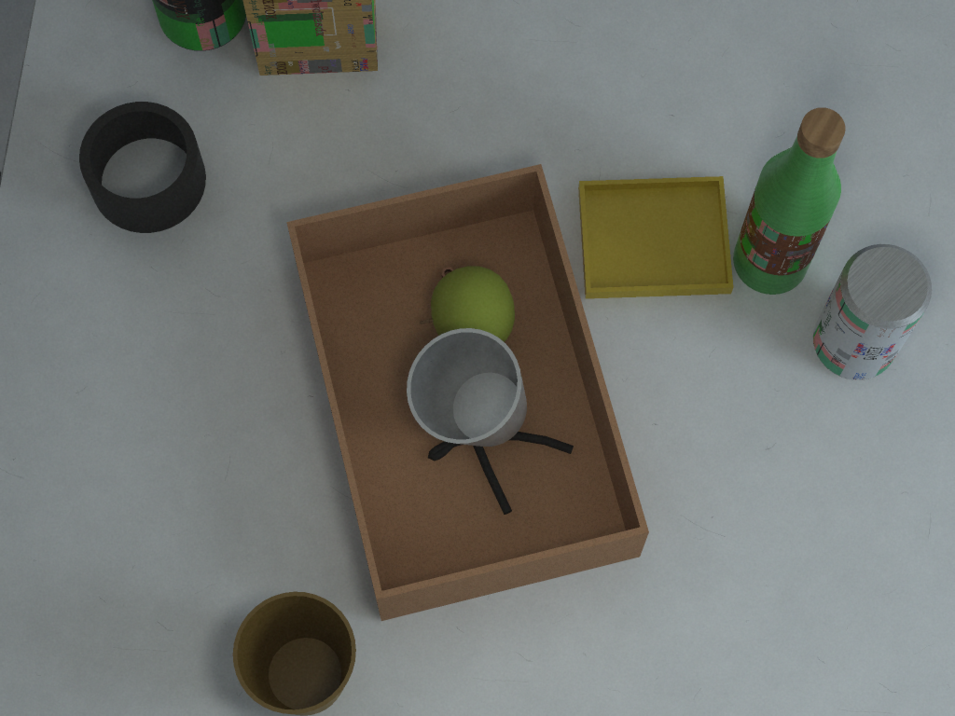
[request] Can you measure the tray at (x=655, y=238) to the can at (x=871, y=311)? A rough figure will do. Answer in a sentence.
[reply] distance from the tray at (x=655, y=238) to the can at (x=871, y=311) is roughly 21 centimeters
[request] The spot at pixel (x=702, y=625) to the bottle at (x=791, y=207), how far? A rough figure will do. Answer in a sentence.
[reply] From the spot at pixel (x=702, y=625) to the bottle at (x=791, y=207) it is 32 centimeters.
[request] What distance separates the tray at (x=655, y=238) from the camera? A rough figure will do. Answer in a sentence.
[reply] The z-distance from the camera to the tray at (x=655, y=238) is 146 centimeters.
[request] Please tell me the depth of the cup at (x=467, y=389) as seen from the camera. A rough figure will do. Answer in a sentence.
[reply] Seen from the camera, the cup at (x=467, y=389) lies at a depth of 140 centimeters.
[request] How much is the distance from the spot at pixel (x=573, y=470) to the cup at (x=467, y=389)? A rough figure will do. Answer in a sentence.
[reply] The real-world distance between the spot at pixel (x=573, y=470) and the cup at (x=467, y=389) is approximately 10 centimeters.
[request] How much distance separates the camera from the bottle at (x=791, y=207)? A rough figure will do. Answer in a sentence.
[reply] The z-distance from the camera to the bottle at (x=791, y=207) is 130 centimeters.
